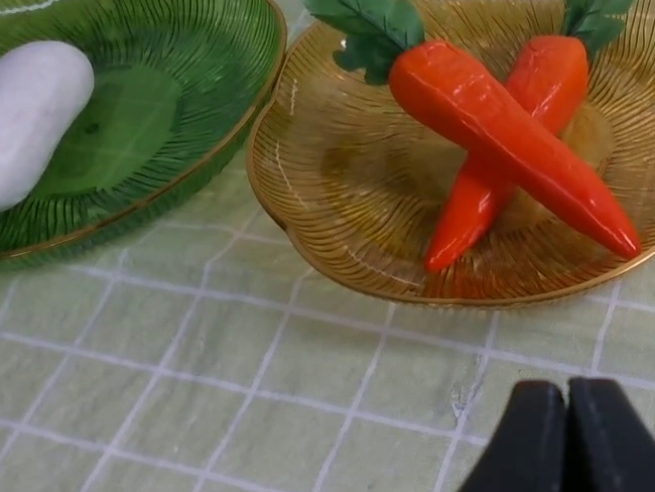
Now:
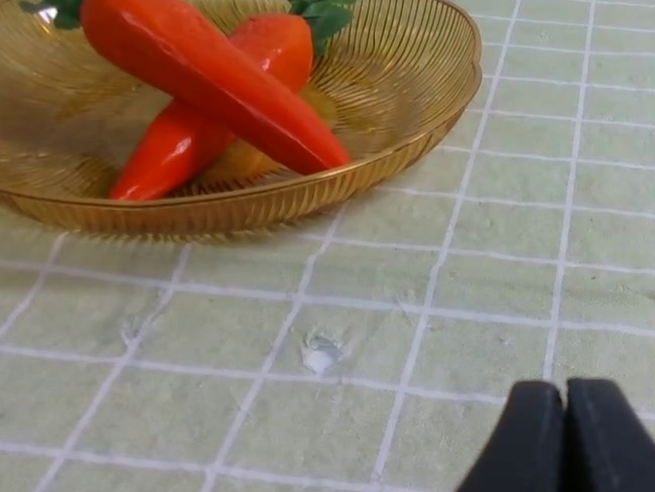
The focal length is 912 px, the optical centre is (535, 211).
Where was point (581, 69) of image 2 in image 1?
out of view
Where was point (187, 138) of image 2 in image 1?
[486, 195]
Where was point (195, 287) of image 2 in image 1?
[505, 356]
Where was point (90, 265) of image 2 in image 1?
[418, 327]
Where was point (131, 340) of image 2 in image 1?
[460, 412]
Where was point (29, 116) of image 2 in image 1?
[347, 147]
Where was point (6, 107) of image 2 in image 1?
[328, 141]
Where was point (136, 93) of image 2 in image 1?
hidden
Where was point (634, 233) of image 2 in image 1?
out of view
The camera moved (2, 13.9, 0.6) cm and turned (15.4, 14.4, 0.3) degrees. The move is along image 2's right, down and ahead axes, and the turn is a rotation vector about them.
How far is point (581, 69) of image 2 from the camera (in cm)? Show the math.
In image 1: out of view, so can't triangulate
Depth ~ 52.0 cm
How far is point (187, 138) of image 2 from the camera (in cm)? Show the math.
In image 1: (486, 195)
Lens distortion: small
With the camera's turn undone = (486, 195) rotated by (-15.4, -14.4, -0.3) degrees = (241, 453)
Parallax in y = 453 - 138 = 315 px
Pixels from centre = 453 - 211 = 242 px
Depth = (focal length * move down - pixels from centre * move ahead) / parallax = (912 * 13.9 - 242 * 0.6) / 315 = (12676.8 - 145.2) / 315 = 12531.6 / 315 = 39.8 cm
